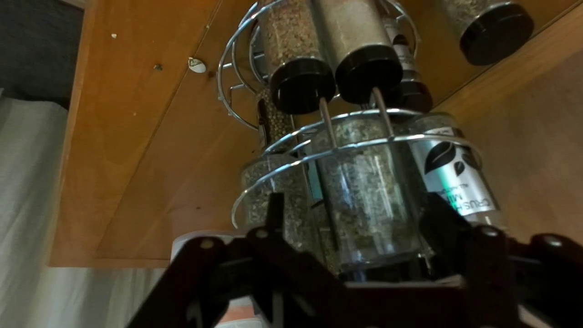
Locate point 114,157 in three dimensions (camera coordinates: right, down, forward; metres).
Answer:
(-0.223, -0.011, 0.414)

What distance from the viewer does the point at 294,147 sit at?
198 millimetres

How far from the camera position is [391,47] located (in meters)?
0.213

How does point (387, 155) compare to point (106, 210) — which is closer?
point (387, 155)

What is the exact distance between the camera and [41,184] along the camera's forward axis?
108.8cm

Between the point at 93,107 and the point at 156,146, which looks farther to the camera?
the point at 156,146

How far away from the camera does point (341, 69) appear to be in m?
0.215

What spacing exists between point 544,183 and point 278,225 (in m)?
0.325

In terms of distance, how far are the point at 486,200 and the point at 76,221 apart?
1.959 feet

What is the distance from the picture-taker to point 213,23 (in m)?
0.281

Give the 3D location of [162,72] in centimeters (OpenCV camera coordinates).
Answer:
(-12.4, -8.9, 31.5)

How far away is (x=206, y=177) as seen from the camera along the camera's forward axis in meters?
0.495

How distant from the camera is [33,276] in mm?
960

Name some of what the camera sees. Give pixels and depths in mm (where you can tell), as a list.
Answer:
- bottle (360, 182): 172 mm
- silver-labelled jar (457, 176): 171 mm
- two-tier wire rack (295, 163)

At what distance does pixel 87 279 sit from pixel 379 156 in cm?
111.2

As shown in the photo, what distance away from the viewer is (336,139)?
0.570 ft

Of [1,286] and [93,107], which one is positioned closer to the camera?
[93,107]

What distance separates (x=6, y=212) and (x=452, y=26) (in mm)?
1270
